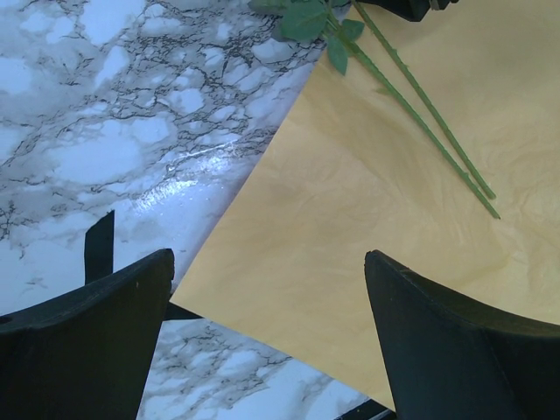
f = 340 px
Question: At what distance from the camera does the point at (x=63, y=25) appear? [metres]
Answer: Roughly 0.292 m.

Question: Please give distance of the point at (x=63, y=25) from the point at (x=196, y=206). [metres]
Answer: Roughly 0.192 m.

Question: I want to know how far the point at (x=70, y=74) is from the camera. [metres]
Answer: Roughly 0.297 m.

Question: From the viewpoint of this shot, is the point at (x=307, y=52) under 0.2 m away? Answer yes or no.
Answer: No.

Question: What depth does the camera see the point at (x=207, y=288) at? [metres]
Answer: Roughly 0.311 m.

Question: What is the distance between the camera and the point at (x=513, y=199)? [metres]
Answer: Roughly 0.358 m.

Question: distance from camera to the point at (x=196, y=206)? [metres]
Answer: Roughly 0.323 m.

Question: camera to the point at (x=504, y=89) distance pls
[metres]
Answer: Roughly 0.341 m.

